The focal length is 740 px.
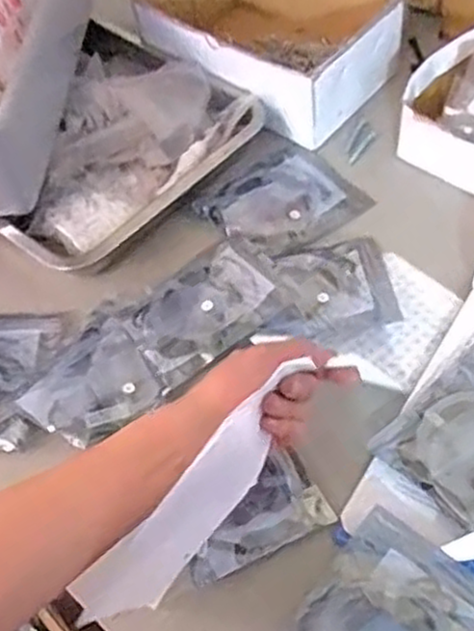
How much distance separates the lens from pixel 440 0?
0.909 meters

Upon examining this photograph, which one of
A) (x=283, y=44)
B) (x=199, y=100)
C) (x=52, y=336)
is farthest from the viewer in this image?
(x=283, y=44)

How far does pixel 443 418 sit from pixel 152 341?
0.883 ft

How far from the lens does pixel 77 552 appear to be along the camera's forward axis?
443 mm

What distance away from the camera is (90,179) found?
2.658ft

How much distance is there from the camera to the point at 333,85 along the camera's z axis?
803 mm

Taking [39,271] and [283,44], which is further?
[283,44]

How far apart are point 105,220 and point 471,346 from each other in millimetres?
381

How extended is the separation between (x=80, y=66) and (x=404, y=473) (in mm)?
594

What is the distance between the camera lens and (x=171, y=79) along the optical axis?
33.48 inches

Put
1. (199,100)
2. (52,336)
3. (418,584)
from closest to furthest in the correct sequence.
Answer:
(418,584) < (52,336) < (199,100)

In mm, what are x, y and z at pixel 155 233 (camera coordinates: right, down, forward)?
(-83, -81, 797)

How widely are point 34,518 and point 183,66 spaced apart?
56.9 cm

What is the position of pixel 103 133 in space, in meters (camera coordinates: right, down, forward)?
(-0.136, -0.183, 0.812)

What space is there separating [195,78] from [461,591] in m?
0.600

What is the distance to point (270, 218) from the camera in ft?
2.528

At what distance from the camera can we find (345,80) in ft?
2.673

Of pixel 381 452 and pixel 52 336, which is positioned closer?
pixel 381 452

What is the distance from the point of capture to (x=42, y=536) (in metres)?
0.425

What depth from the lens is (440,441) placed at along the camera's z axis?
1.935ft

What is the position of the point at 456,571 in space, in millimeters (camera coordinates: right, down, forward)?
(166, 194, 534)

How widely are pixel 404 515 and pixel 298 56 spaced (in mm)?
596
